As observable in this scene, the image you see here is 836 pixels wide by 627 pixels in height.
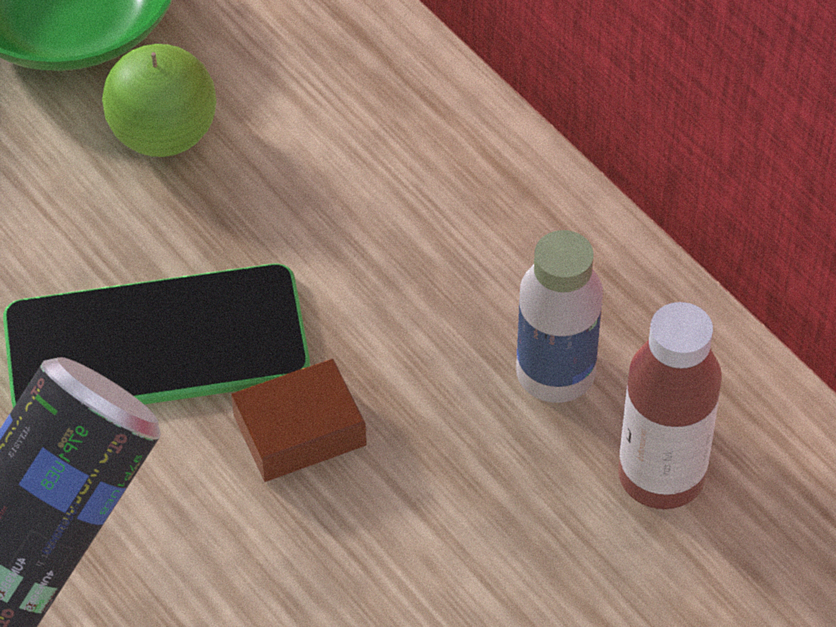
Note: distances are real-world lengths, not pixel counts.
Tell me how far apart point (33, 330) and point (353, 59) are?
0.264m

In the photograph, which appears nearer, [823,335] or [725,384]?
[725,384]

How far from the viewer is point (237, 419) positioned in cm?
137.4

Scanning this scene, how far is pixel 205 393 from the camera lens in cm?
138.8

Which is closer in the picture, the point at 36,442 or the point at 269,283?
the point at 36,442

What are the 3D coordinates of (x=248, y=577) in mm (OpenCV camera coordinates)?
(-87, 135, 1326)

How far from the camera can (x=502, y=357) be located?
55.33 inches

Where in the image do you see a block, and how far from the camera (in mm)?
(299, 420), 1354 mm

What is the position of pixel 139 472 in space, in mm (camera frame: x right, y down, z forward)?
(-146, 83, 1364)

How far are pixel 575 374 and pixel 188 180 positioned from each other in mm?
263

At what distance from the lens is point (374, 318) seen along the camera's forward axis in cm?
142.1

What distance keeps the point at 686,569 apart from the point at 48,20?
1.695ft

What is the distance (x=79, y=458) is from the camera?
0.970 m

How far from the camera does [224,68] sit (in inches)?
60.11

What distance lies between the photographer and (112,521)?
1346 millimetres

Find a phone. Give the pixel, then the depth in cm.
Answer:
(166, 333), 140.6 cm

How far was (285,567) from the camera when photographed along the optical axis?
1330mm

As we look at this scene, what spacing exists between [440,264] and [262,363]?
120 mm
